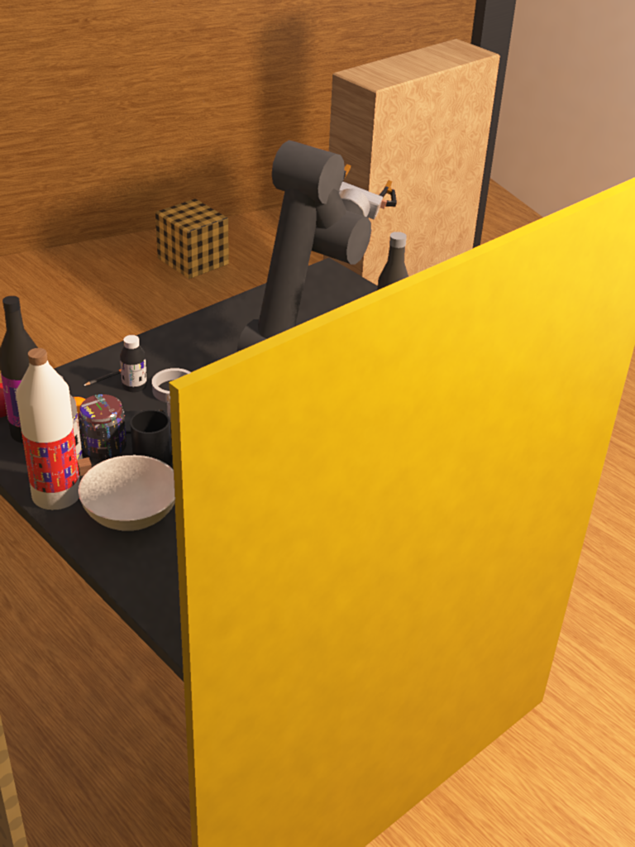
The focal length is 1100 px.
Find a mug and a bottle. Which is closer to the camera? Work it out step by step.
Mug: pixel (151, 435), depth ≈ 202.9 cm
Bottle: pixel (133, 365), depth ≈ 224.6 cm
Depths: 202.9 < 224.6
Closer: mug
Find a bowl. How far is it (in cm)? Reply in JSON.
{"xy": [128, 492], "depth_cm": 202.7}
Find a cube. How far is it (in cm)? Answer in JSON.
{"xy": [83, 466], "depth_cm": 205.8}
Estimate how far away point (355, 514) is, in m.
1.77
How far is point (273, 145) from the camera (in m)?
4.81
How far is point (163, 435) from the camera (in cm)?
204.3
